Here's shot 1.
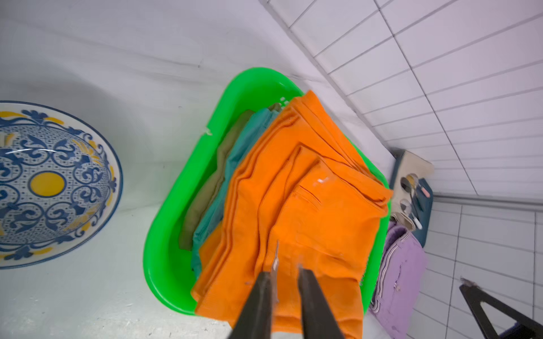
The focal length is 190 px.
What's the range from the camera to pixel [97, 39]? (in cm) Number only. 21.8
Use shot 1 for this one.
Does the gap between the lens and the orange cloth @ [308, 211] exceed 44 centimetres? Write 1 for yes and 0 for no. 0
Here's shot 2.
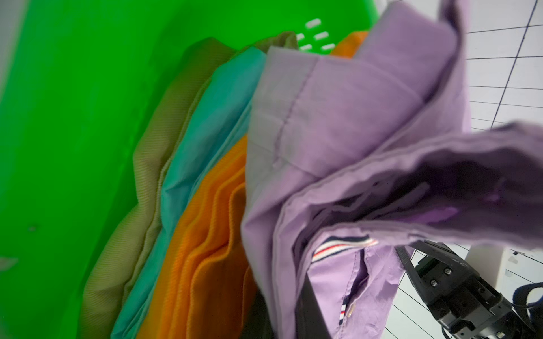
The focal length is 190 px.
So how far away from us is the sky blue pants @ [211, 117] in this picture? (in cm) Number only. 10.3
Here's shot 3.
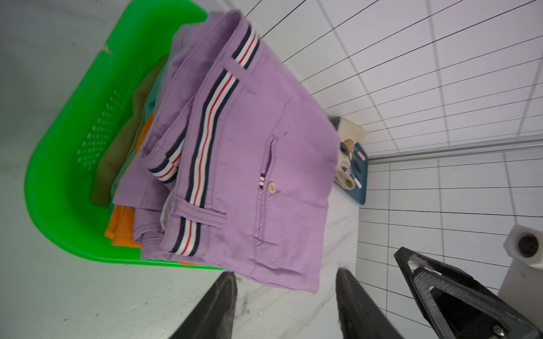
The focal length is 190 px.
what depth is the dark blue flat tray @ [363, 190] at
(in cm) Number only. 83.8
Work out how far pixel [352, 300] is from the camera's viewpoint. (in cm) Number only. 7.2
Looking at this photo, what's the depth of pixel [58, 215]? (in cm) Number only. 14.5
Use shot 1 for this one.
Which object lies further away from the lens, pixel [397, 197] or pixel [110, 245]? pixel [397, 197]
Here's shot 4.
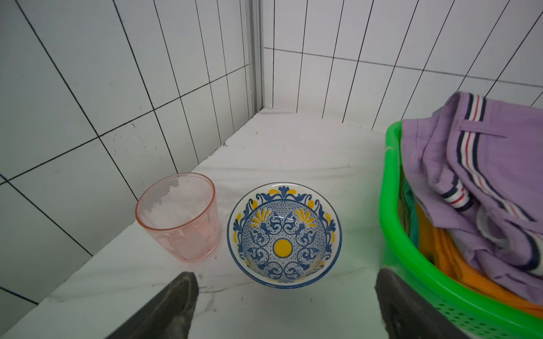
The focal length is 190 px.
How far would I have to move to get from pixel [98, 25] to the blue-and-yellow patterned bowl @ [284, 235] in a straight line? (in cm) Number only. 33.6
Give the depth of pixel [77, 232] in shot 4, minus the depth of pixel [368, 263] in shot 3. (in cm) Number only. -49.8
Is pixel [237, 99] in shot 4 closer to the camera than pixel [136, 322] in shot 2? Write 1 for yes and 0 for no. 0
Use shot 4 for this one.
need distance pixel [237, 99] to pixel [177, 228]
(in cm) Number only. 41.7
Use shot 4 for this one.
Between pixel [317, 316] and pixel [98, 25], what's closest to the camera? pixel [317, 316]
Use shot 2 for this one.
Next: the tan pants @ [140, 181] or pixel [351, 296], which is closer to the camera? tan pants @ [140, 181]
